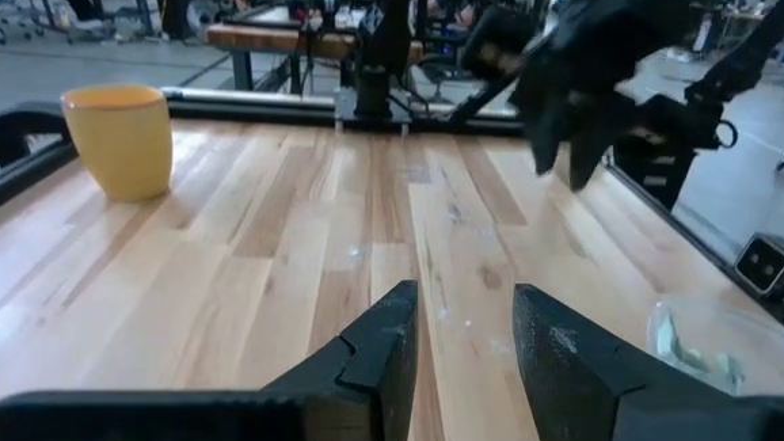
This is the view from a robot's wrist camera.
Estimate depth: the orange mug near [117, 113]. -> 16.1 inches
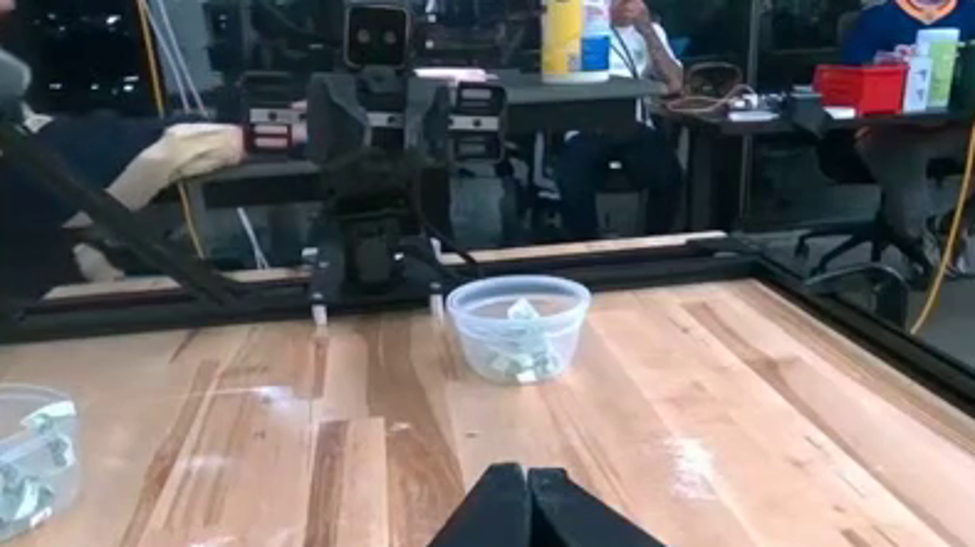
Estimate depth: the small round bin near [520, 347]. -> 22.1 inches
